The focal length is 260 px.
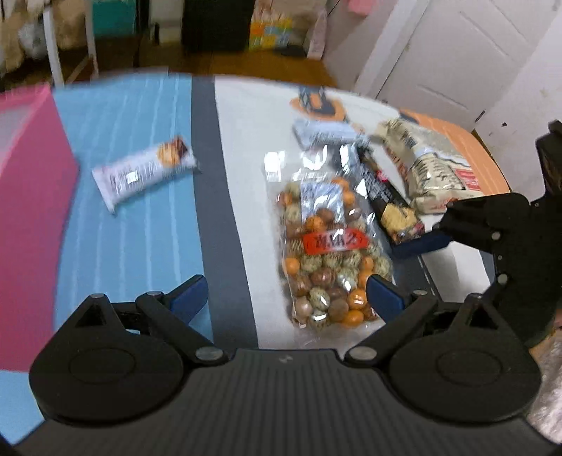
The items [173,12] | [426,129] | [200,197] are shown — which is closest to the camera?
[200,197]

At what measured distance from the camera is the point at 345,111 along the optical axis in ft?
1.211

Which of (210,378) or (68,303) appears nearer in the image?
(210,378)

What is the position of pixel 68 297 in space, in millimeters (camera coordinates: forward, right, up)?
(149, -174, -65)

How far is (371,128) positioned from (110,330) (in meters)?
0.386

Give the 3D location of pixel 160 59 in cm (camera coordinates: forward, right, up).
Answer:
(107.4, -64.5, 82.1)

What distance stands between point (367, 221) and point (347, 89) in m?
1.205

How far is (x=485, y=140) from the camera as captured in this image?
132.9 centimetres

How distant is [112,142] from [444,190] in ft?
1.228

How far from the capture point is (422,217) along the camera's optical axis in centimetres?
27.8

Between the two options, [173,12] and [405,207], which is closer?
[405,207]

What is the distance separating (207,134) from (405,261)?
25.0cm

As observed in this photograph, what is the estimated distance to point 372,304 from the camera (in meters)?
0.128

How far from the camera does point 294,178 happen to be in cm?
26.6

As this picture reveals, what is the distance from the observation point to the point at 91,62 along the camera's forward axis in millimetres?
738

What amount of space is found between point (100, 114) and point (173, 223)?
0.198 meters

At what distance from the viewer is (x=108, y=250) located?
7.12 inches

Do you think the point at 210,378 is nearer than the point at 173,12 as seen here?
Yes

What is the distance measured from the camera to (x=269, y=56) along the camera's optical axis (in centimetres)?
130.5

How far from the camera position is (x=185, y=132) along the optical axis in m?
0.268

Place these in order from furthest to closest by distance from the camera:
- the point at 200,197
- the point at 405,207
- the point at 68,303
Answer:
the point at 405,207
the point at 200,197
the point at 68,303

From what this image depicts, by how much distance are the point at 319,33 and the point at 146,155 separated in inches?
60.77

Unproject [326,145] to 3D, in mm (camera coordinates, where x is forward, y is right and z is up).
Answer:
(295, 48, 83)
